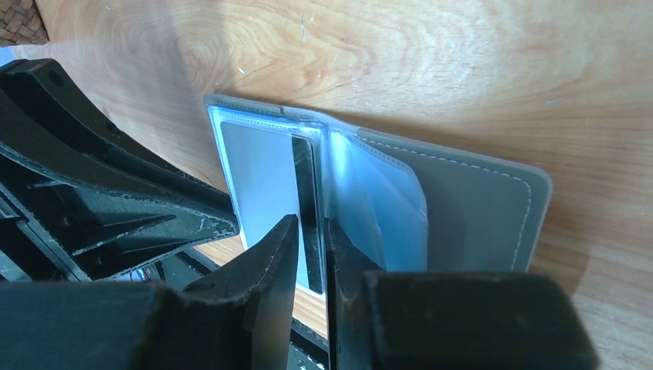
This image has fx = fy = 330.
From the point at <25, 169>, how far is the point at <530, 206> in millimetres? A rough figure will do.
~193 millimeters
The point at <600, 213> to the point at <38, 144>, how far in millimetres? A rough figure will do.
~198 millimeters
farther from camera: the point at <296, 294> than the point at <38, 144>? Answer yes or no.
yes
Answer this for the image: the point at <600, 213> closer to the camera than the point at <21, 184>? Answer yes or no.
yes
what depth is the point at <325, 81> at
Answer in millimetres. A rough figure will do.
~125 millimeters
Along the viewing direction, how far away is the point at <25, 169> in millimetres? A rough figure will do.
~141 millimeters
